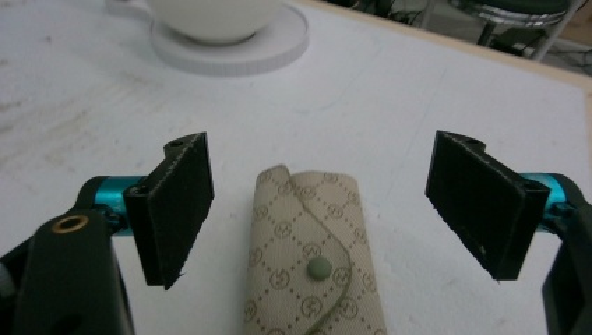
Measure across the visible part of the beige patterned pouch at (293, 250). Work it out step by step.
Real span ≈ 5.7 cm
Edge pixels: (250, 250), (369, 250)
Span in pixels = 369 - 250 = 119 px
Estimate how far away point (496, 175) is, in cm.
8.0
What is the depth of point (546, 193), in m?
0.071
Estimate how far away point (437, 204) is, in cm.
10.6
